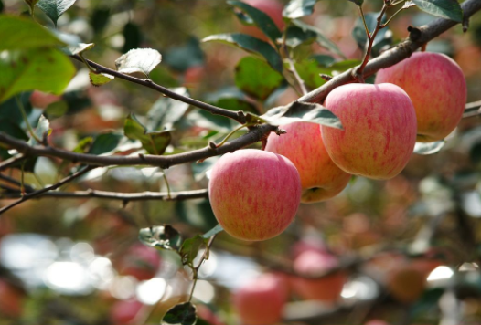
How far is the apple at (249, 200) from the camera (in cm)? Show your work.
Endpoints: (208, 194), (301, 194)
Physical span ≈ 13.1 cm
Apparent span = 301 - 208 = 93 px
Focal length ≈ 540 px
Distance from the camera = focal length * physical span / apparent span = 540 * 13.1 / 93 = 76.1 cm
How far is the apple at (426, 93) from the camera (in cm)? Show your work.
Endpoints: (400, 61), (452, 131)
Physical span ≈ 14.3 cm
Apparent span = sqrt((452 - 400)^2 + (131 - 61)^2) = 87 px
Distance from the camera = focal length * physical span / apparent span = 540 * 14.3 / 87 = 88.8 cm
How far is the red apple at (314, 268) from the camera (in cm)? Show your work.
Endpoints: (292, 277), (345, 277)
Physical span ≈ 23.1 cm
Apparent span = 345 - 292 = 53 px
Distance from the camera = focal length * physical span / apparent span = 540 * 23.1 / 53 = 235.4 cm
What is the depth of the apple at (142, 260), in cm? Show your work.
Endpoints: (122, 257), (158, 268)
Physical span ≈ 16.3 cm
Apparent span = sqrt((158 - 122)^2 + (268 - 257)^2) = 38 px
Distance from the camera = focal length * physical span / apparent span = 540 * 16.3 / 38 = 231.6 cm
